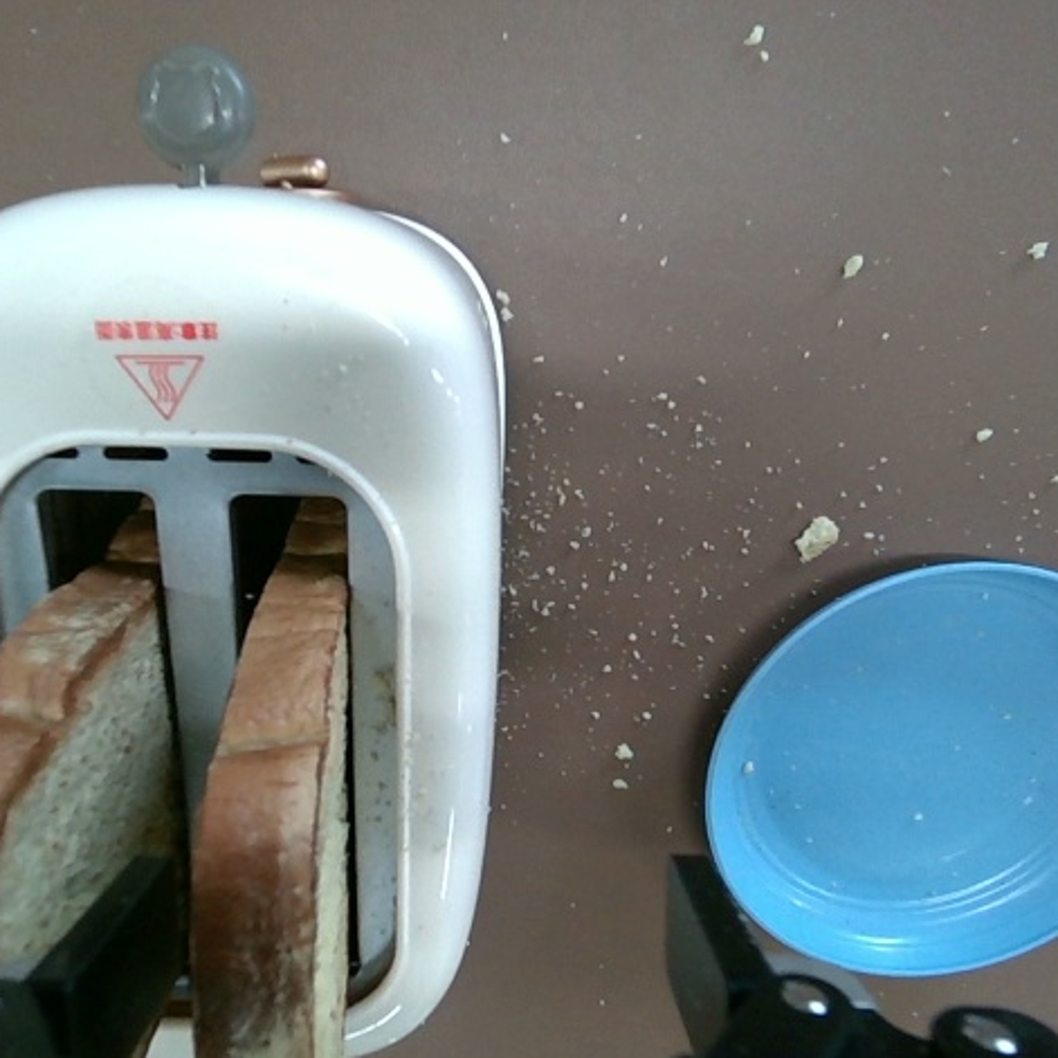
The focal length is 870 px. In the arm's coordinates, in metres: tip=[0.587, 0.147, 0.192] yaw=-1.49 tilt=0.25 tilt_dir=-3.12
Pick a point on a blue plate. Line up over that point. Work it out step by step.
Blue plate: at (949, 769)
Spot straight below the gripper: (436, 761)
Error right in the image ~ 0.212 m
Error up in the image ~ -0.108 m
Image right, in the arm's axes = (cos(yaw), sin(yaw)) = (cos(-1.49), sin(-1.49)) = (0.081, -0.997)
Image up, in the arm's axes = (-sin(yaw), cos(yaw)) = (0.997, 0.081)
Move = error right * image right + error up * image up = 0.212 * (0.081, -0.997) + (-0.108) * (0.997, 0.081) = (-0.091, -0.220) m
New position = tip + move = (0.587, 0.147) + (-0.091, -0.220) = (0.496, -0.073) m
Length of the move = sqrt((-0.091)**2 + (-0.220)**2) = 0.238 m
Lined up before moving (within 0.02 m)? 0.238 >= 0.02, so no
